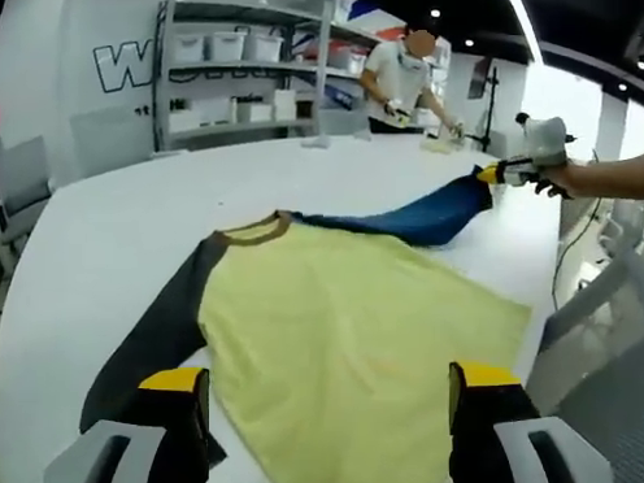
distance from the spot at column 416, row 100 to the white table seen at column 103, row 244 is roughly 1.946 m
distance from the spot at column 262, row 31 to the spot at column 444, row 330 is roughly 3.222 m
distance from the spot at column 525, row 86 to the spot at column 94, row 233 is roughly 6.191 m
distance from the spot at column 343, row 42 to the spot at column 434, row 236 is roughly 3.563 m
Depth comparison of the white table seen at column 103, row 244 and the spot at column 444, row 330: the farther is the white table seen at column 103, row 244.
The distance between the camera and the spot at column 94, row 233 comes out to 0.406 m.
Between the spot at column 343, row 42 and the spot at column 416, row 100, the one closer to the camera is the spot at column 416, row 100.
